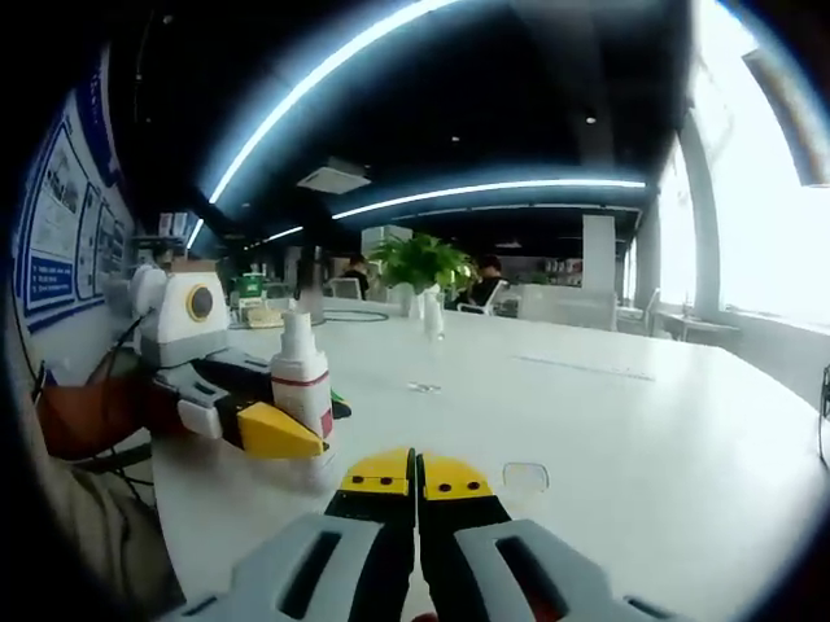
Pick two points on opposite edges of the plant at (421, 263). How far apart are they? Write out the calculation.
True size ≈ 31.3 cm
Edge pixels: (383, 266), (469, 261)
Size in pixels = √((469 − 383)² + (266 − 261)²) = 86 px
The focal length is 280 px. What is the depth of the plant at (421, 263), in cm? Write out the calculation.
Depth = focal length × true size / size in pixels = 280 × 31.3 / 86 = 101.9 cm
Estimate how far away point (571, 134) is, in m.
2.23
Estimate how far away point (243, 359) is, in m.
0.19
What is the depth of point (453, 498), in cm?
7.1
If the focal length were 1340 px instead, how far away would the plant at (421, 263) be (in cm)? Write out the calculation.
Depth = focal length × true size / size in pixels = 1340 × 31.3 / 86 = 487.7 cm
